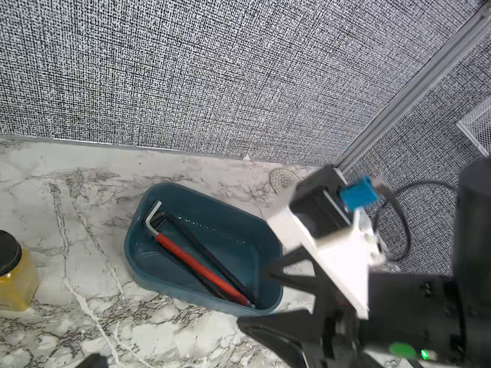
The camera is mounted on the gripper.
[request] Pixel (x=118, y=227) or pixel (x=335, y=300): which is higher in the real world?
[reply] pixel (x=335, y=300)
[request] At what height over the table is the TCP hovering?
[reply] 0.27 meters
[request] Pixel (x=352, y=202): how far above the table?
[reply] 0.29 meters
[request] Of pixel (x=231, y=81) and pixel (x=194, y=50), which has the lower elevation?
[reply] pixel (x=231, y=81)
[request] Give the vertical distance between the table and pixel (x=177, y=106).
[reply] 0.07 meters
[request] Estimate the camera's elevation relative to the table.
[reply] 0.37 meters
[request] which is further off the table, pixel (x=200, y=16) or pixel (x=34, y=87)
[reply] pixel (x=200, y=16)
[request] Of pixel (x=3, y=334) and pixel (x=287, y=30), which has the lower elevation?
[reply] pixel (x=3, y=334)
